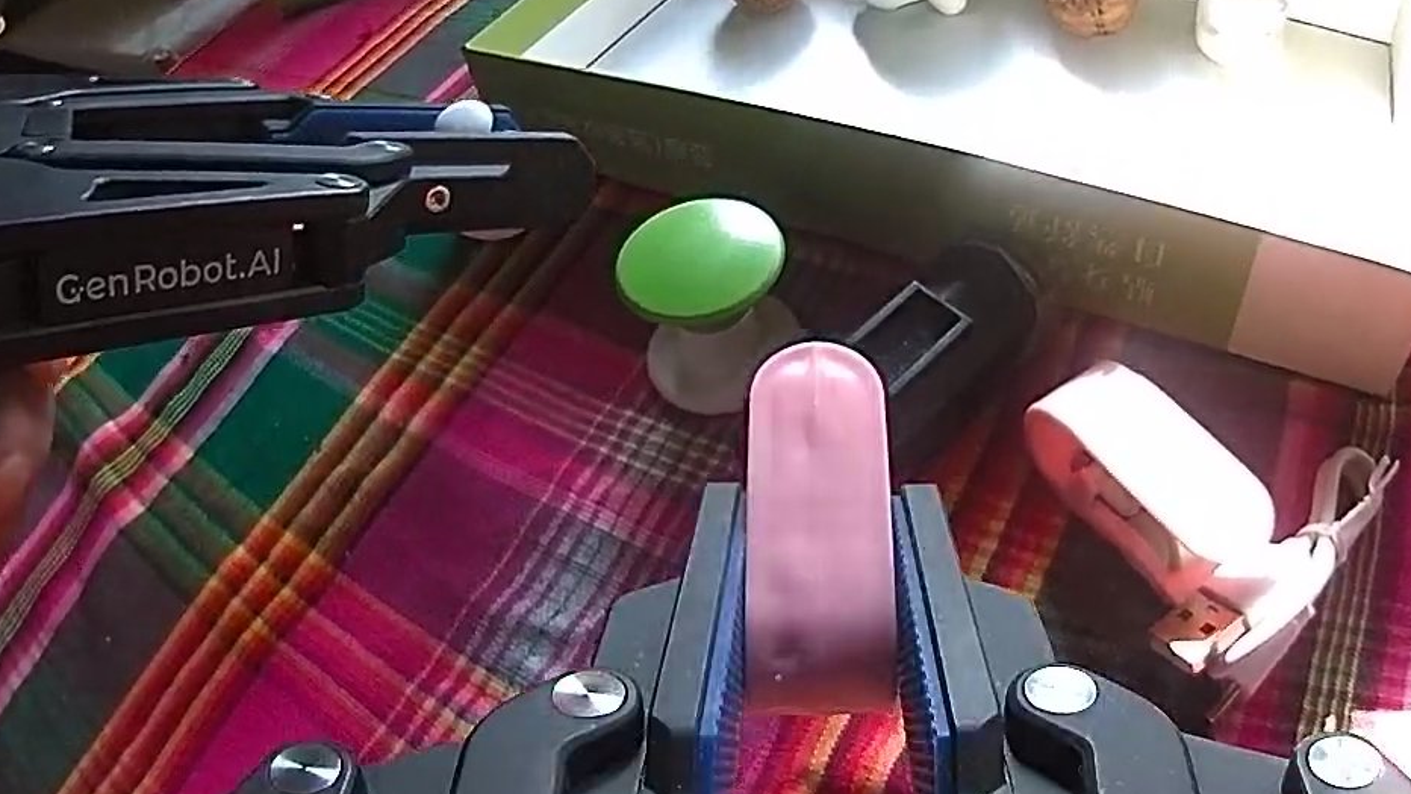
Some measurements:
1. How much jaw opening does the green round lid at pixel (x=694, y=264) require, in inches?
1.3 inches wide.
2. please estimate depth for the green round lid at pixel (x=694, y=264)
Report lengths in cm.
The camera is 17.8 centimetres from the green round lid at pixel (x=694, y=264).
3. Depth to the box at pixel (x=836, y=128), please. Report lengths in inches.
Around 7.5 inches.
